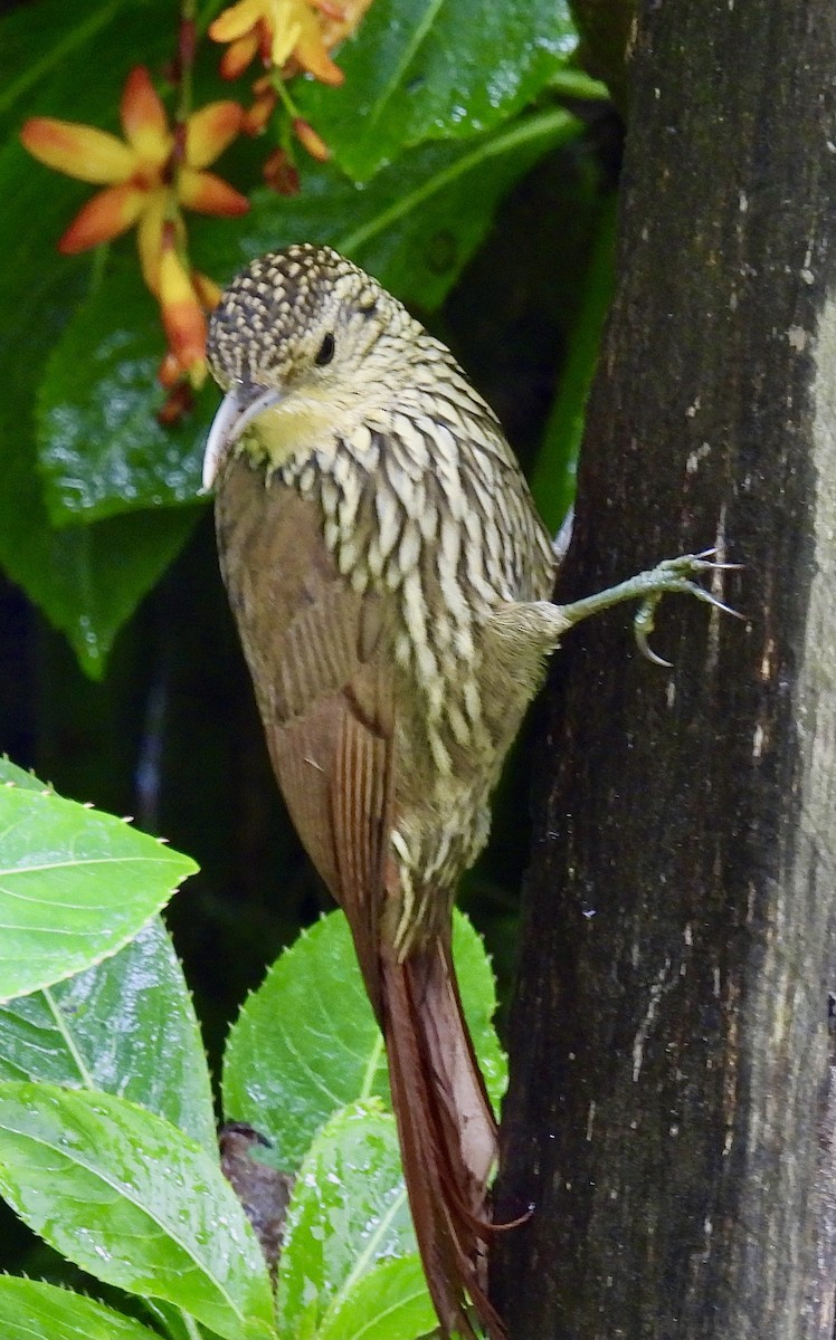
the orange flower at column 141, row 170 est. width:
4.2cm
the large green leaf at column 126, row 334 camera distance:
56.0cm
